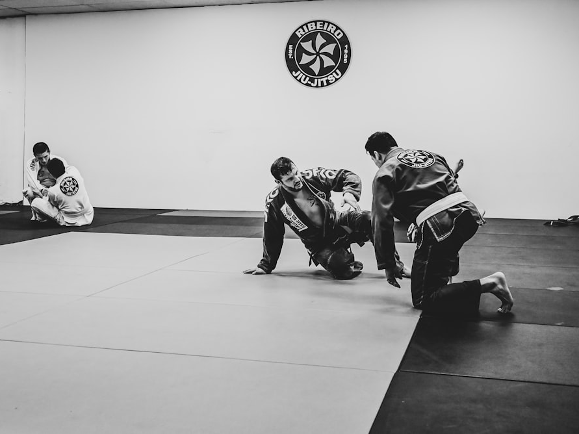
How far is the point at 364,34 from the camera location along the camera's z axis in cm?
1016

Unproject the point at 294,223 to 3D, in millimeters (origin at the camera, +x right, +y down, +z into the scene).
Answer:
(39, 52, 5148)

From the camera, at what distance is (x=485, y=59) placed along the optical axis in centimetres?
974

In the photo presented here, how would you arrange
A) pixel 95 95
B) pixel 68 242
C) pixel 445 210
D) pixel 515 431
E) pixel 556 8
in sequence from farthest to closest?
pixel 95 95 > pixel 556 8 > pixel 68 242 > pixel 445 210 > pixel 515 431

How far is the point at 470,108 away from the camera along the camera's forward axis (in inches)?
388

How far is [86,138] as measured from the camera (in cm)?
1164

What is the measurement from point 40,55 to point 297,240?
7.14m

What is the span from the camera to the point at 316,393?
8.78ft

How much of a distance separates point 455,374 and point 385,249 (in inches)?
48.0

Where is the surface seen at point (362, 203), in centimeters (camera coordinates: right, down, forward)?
(124, -24, 1040)

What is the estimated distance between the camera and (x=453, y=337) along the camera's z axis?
3.47 m

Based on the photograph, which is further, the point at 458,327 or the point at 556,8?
the point at 556,8

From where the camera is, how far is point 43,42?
1176cm

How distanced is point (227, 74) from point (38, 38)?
3934mm

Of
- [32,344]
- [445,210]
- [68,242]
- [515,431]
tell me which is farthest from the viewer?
[68,242]

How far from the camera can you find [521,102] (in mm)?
9662

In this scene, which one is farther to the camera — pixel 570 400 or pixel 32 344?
pixel 32 344

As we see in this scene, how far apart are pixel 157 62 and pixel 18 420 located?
31.4 ft

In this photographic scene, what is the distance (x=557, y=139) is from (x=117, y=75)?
306 inches

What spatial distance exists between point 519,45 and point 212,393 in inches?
343

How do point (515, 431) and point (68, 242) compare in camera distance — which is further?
point (68, 242)

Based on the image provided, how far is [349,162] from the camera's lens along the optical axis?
10.4 m

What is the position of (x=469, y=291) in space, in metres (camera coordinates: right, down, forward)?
(1.14, 0.47, 3.87)
